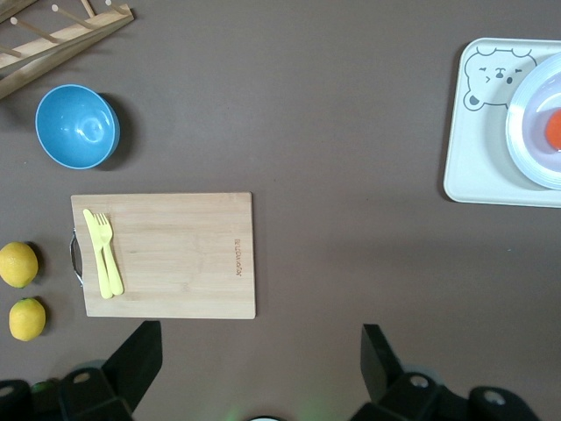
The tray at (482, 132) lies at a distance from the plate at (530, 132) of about 8 cm.
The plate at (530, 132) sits 57 cm from the camera.
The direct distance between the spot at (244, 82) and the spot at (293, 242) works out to 29 cm.
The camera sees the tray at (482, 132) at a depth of 57 cm.
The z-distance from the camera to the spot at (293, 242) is 62 cm.
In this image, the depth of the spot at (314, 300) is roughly 64 cm.
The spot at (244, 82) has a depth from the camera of 58 cm.
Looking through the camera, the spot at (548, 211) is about 59 cm away.
